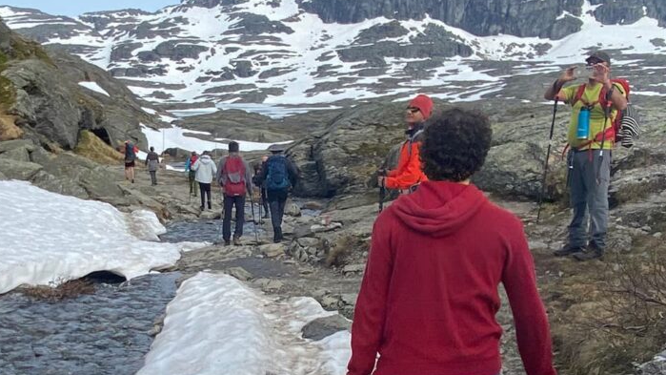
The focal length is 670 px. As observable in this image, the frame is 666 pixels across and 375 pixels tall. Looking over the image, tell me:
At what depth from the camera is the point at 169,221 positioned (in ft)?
89.9

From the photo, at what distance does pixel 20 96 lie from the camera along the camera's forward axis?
3572 centimetres

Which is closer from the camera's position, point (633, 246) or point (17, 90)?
point (633, 246)

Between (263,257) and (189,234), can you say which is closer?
(263,257)

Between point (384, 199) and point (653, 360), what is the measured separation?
18.7 m

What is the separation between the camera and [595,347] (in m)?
8.18

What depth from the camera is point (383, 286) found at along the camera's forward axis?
14.5 ft

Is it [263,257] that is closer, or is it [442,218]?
[442,218]

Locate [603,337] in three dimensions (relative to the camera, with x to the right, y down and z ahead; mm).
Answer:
(3015, 1676, 8284)

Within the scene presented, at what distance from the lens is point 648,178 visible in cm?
1564

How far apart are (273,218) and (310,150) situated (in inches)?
759

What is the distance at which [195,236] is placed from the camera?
78.3 ft

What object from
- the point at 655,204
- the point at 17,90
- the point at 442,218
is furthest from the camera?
the point at 17,90

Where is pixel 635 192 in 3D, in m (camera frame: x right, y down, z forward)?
(6.25, 0.05, 15.21)

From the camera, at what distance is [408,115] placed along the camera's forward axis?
41.5 ft

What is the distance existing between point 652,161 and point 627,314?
392 inches

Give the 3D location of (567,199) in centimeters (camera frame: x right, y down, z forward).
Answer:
(556, 25, 1725)

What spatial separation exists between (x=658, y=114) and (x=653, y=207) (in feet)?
29.4

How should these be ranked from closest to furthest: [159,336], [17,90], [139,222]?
[159,336] → [139,222] → [17,90]

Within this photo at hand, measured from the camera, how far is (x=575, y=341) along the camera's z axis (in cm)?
859

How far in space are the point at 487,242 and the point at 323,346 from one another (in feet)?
21.3

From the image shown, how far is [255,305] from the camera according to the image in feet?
40.6

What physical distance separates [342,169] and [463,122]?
30.9 meters
